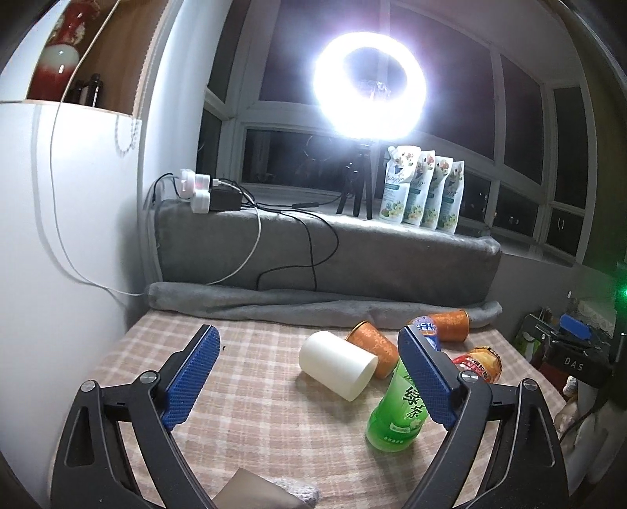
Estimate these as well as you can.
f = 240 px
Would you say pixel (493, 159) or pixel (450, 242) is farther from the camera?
pixel (493, 159)
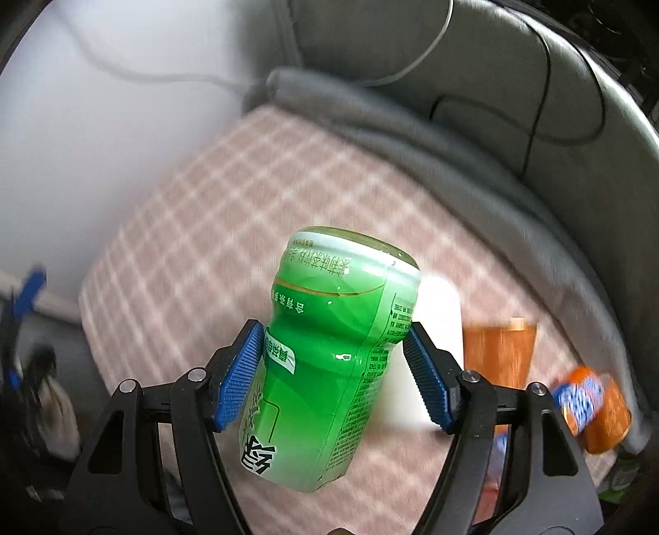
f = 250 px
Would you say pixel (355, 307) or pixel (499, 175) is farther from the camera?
pixel (499, 175)
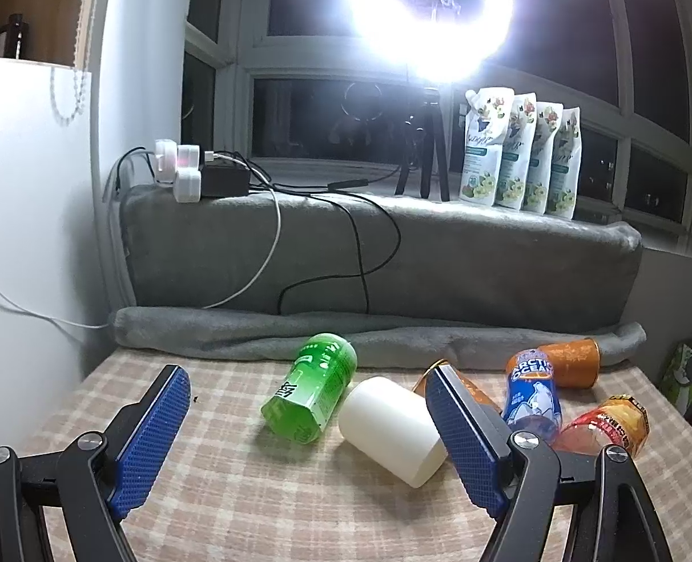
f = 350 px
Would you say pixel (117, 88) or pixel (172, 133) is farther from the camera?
pixel (172, 133)
